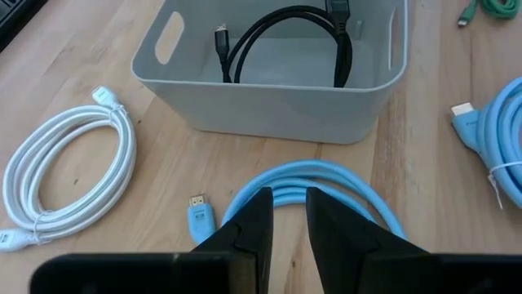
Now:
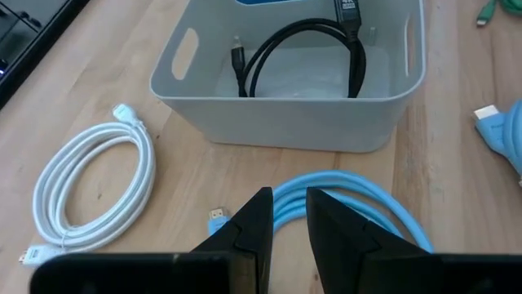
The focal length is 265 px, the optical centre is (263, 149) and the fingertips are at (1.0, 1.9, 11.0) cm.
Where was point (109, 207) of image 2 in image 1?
[85, 192]
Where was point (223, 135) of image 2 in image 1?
[206, 123]
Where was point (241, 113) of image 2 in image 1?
[225, 99]
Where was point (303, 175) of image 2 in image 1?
[286, 165]
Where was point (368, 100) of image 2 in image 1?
[352, 90]
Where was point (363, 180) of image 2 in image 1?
[343, 171]
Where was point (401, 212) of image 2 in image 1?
[379, 203]
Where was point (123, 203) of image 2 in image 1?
[100, 189]
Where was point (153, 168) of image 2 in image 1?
[133, 154]
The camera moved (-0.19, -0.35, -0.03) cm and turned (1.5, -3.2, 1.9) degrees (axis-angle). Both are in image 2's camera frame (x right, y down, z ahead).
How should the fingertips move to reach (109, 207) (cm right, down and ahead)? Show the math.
Match in image 1: (85, 192)
Lens distortion: small
Without the rotation = (85, 192) rotated by (-1.5, 3.2, -1.9) degrees = (107, 203)
Parallax in y = 203 − 207 = -4 px, too small to triangulate
Depth ≈ 26.6 cm
Right of the camera = (x − centre x) × depth ÷ focal length = (109 − 263) × 26.6 ÷ 265 = -15.5 cm
Down from the camera = (y − centre y) × depth ÷ focal length = (207 − 149) × 26.6 ÷ 265 = 5.8 cm
Offset = (right, down, depth) − fingertips = (-15.5, 5.8, 26.6) − (1.0, 1.9, 11.0) = (-16.5, 3.9, 15.6) cm
Would the fingertips close on that exact spot? no
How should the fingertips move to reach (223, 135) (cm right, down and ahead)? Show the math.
Match in image 1: (206, 123)
Lens distortion: small
Without the rotation = (206, 123) rotated by (-1.5, 3.2, -1.9) degrees = (221, 132)
Parallax in y = 132 − 135 = -3 px, too small to triangulate
Depth ≈ 24.4 cm
Right of the camera = (x − centre x) × depth ÷ focal length = (223 − 263) × 24.4 ÷ 265 = -3.7 cm
Down from the camera = (y − centre y) × depth ÷ focal length = (135 − 149) × 24.4 ÷ 265 = -1.3 cm
Offset = (right, down, depth) − fingertips = (-3.7, -1.3, 24.4) − (1.0, 1.9, 11.0) = (-4.7, -3.2, 13.4) cm
Would the fingertips close on that exact spot? no
